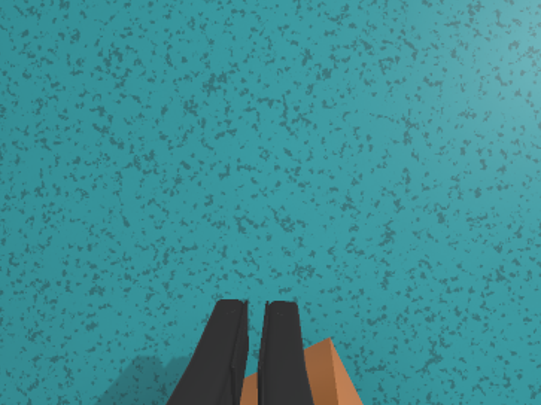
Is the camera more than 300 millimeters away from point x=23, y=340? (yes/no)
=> No.
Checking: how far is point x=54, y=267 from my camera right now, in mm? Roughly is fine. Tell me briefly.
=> That's 188 millimeters.
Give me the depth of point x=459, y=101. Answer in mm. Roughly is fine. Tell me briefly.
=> It's 175 millimeters away.
